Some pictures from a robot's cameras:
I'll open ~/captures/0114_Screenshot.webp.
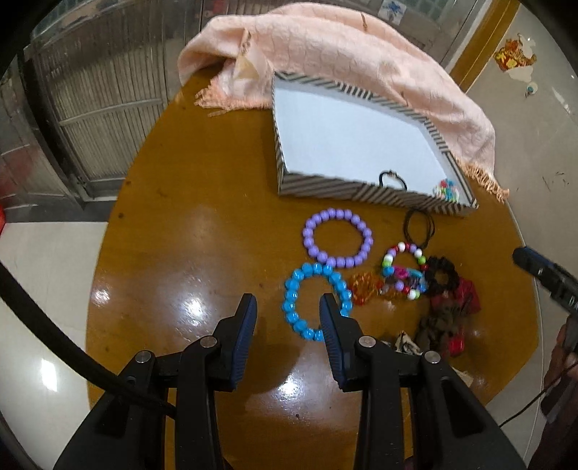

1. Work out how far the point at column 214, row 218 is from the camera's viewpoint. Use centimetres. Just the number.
19.4
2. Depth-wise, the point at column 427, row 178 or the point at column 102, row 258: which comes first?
point at column 102, row 258
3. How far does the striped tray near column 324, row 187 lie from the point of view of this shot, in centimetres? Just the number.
20.6
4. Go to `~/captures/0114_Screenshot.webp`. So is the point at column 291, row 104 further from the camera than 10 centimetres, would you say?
Yes.
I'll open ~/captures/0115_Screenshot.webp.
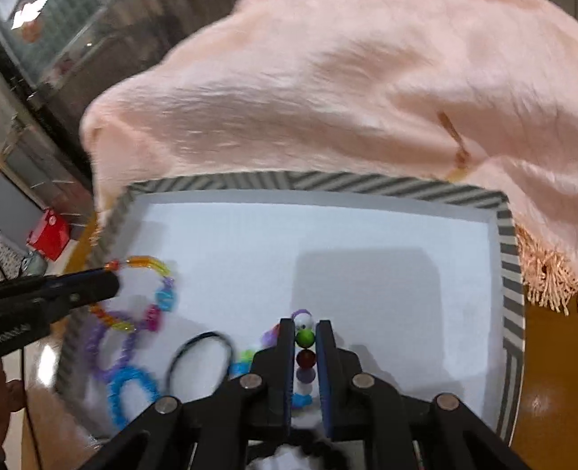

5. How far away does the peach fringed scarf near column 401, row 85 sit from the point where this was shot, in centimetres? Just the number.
16.8
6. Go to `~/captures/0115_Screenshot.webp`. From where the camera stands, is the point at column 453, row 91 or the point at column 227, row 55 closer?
point at column 453, row 91
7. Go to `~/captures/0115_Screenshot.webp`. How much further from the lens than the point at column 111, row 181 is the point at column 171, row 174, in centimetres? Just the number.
3.7
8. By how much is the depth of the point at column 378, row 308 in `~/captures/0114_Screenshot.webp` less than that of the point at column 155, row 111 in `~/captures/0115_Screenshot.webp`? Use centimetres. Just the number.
3.1
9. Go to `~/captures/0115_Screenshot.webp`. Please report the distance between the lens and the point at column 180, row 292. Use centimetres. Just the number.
20.3
